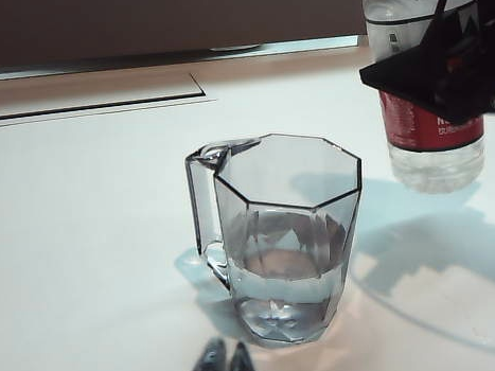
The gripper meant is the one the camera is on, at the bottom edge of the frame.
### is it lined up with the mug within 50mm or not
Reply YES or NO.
NO.

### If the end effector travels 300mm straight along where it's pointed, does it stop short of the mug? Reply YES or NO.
NO.

